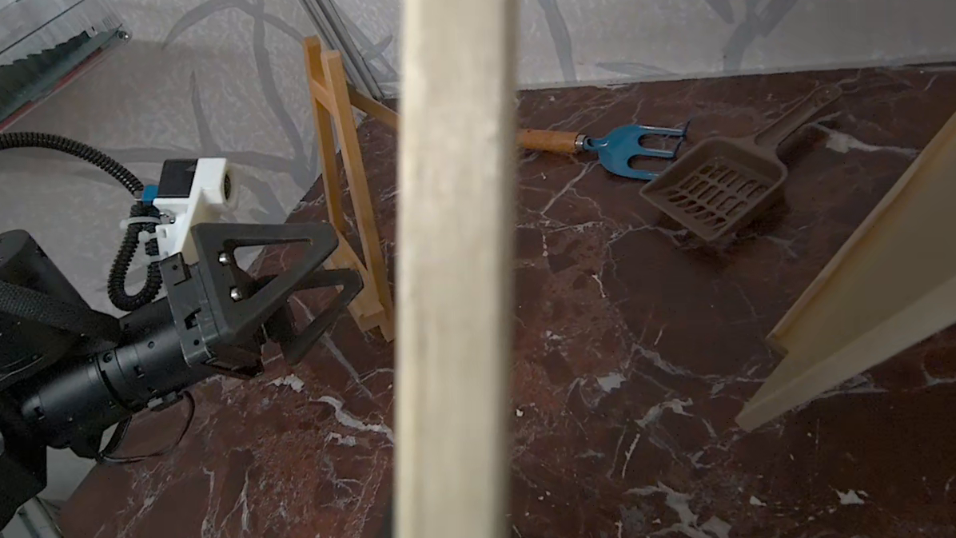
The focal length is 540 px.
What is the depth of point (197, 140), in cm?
77.8
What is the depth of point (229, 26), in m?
0.80
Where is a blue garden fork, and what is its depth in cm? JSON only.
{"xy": [614, 149], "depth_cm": 59.2}
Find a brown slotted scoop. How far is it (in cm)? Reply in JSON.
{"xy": [721, 182], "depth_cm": 50.8}
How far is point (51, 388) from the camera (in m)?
0.31
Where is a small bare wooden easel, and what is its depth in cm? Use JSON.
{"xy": [332, 95], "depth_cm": 47.9}
